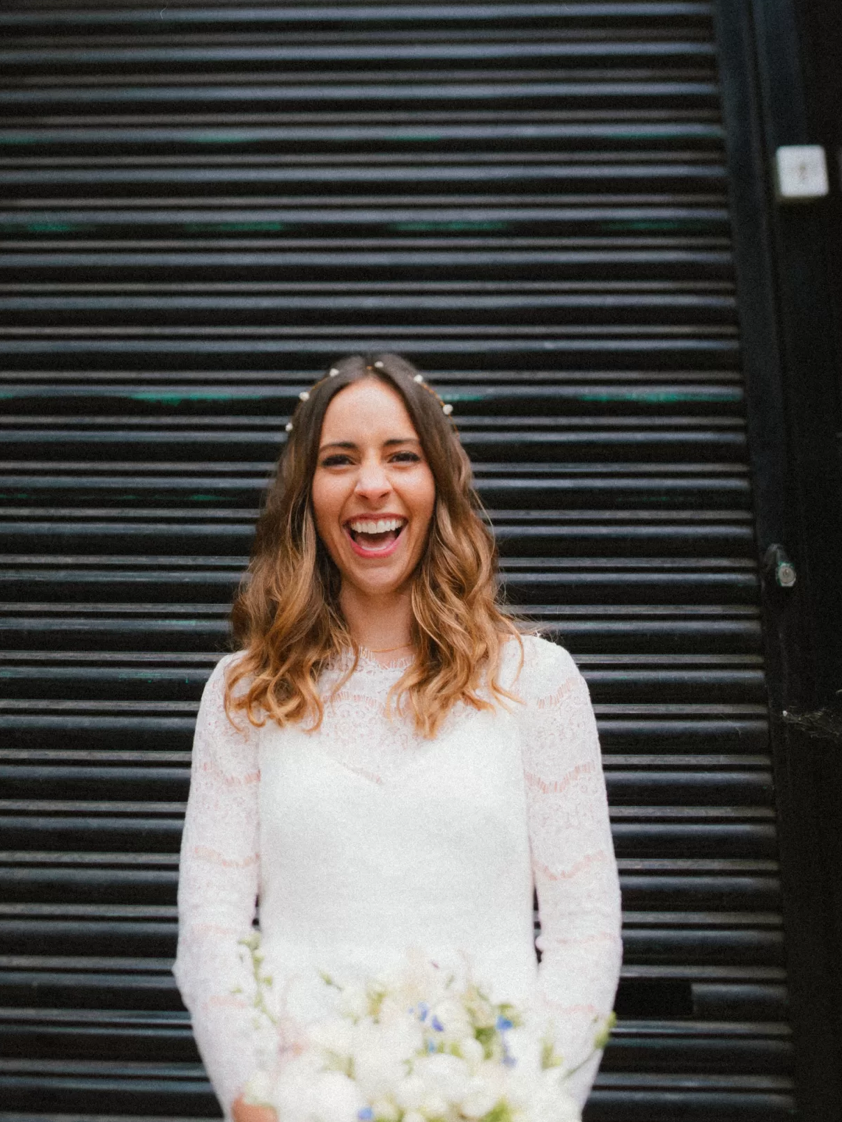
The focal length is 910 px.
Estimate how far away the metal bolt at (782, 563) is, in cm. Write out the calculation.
Edges: (768, 547), (794, 587)
Physical span: about 14.6 cm
Apparent span = sqrt((794 - 768)^2 + (587 - 547)^2) = 48 px
Depth = focal length * physical span / apparent span = 910 * 14.6 / 48 = 276.8 cm
